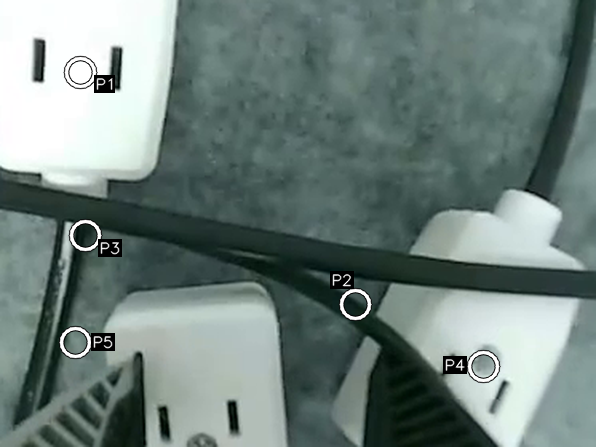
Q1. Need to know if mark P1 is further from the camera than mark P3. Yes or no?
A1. no

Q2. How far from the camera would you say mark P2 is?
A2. 0.139 metres

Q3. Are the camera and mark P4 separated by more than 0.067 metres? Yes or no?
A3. yes

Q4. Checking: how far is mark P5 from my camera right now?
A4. 0.146 metres

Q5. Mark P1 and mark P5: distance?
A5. 0.058 metres

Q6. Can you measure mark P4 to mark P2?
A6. 0.027 metres

